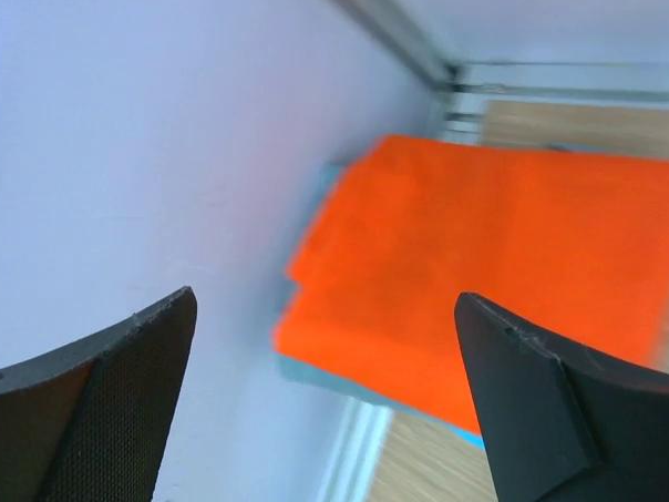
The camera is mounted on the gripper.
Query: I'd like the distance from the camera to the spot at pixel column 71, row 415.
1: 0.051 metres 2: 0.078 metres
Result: 2
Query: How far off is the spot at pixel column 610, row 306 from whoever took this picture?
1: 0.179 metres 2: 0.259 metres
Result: 2
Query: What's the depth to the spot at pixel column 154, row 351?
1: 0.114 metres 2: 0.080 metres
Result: 1
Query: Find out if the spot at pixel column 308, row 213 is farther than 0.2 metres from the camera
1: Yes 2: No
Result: 1
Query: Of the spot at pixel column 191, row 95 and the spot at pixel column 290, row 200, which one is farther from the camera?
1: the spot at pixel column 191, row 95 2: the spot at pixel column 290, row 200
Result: 2
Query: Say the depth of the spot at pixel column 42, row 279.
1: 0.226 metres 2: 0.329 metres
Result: 1
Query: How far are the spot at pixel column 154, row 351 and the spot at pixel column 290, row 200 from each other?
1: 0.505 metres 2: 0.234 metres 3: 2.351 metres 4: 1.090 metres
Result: 2
